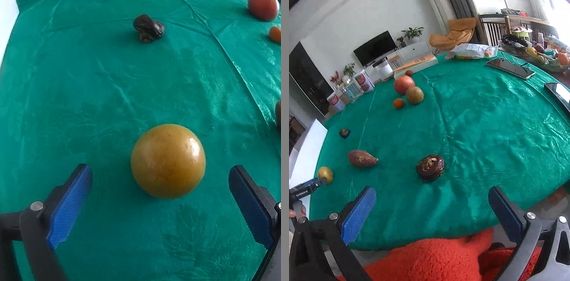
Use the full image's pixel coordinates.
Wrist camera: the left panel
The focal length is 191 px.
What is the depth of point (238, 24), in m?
0.28
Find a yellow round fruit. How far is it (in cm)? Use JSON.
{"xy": [168, 160], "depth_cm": 10.0}
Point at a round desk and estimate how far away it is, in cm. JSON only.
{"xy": [106, 83], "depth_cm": 18.1}
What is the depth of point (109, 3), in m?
0.27
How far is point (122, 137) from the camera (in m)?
0.15
